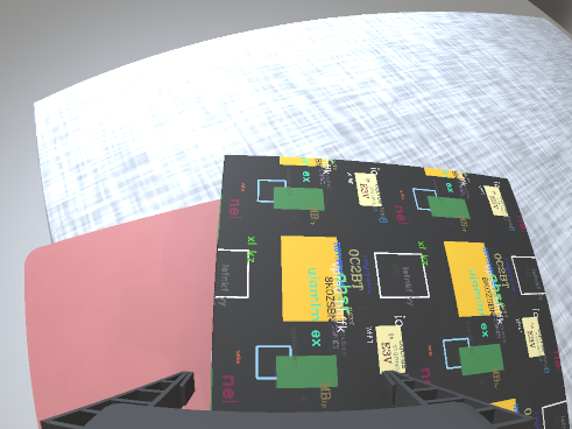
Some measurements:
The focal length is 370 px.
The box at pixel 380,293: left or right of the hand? right
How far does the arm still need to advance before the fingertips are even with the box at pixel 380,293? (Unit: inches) 1.0 in
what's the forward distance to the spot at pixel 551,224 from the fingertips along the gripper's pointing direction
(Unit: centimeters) 10.8 cm
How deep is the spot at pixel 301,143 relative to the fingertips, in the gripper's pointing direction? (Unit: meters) 0.114 m
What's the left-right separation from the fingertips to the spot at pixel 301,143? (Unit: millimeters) 11 mm right
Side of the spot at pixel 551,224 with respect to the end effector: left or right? right
